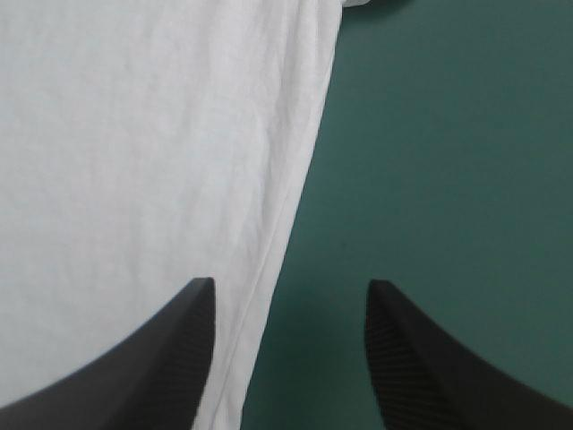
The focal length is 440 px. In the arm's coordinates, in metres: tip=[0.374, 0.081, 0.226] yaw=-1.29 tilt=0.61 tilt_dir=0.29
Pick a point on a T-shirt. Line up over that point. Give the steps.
T-shirt: pixel (135, 134)
Spot straight below the gripper: (286, 309)
Gap right in the picture: about -0.100 m
Gap up in the picture: about 0.106 m
Picture right, in the arm's axes = (cos(yaw), sin(yaw)) = (cos(-1.29), sin(-1.29)) = (0.277, -0.961)
Picture up, in the arm's axes = (-sin(yaw), cos(yaw)) = (0.961, 0.277)
Move = gap right * picture right + gap up * picture up = -0.100 * (0.277, -0.961) + 0.106 * (0.961, 0.277) = (0.074, 0.125) m
New position = tip + move = (0.374, 0.081) + (0.074, 0.125) = (0.448, 0.206) m
Distance to move = sqrt(0.074^2 + 0.125^2) = 0.145 m
Lined up to begin with (within 0.02 m)? 0.145 >= 0.02, so no
